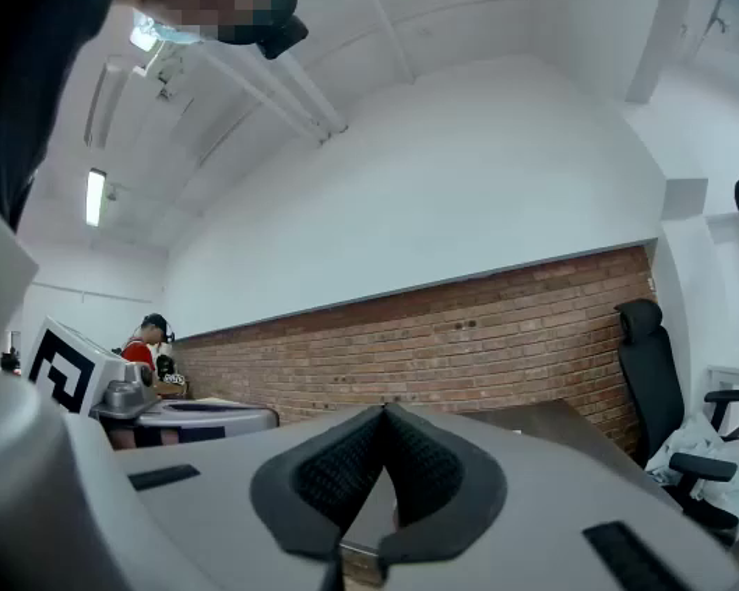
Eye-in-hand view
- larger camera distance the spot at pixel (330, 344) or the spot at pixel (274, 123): the spot at pixel (274, 123)
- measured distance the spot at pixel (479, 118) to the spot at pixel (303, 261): 1.52 m
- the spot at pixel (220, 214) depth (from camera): 2.32 m
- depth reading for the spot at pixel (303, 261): 1.41 m
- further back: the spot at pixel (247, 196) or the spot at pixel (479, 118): the spot at pixel (247, 196)
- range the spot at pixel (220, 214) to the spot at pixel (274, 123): 1.32 m
